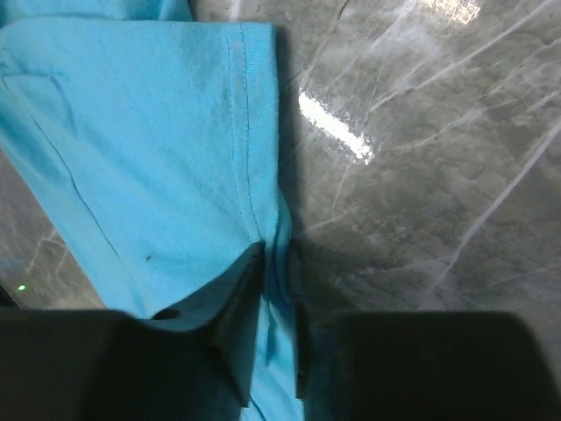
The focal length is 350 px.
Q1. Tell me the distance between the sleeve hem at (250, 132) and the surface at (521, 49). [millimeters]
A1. Approximately 86 mm.

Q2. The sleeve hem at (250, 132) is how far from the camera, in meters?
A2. Approximately 0.13 m.

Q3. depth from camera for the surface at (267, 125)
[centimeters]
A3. Approximately 13 cm.

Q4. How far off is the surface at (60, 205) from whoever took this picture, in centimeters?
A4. Approximately 24 cm.

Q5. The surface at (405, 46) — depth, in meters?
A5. Approximately 0.10 m.

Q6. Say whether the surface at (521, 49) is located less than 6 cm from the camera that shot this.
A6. No.

